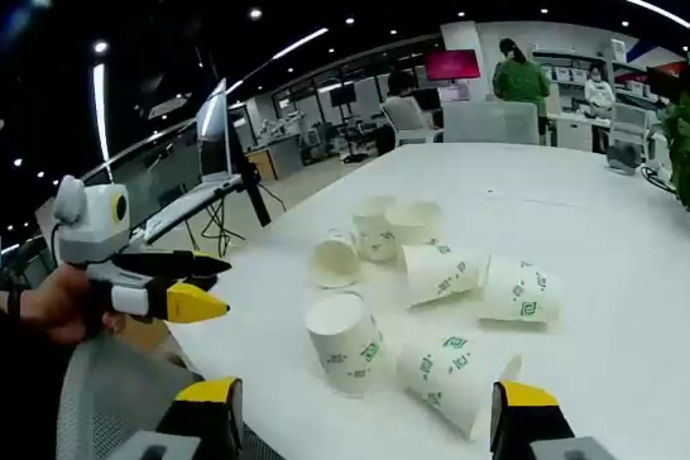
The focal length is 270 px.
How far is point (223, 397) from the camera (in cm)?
7.9
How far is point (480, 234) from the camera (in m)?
0.41
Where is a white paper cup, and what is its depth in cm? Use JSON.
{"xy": [345, 335], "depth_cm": 19.5}
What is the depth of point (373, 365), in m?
0.22
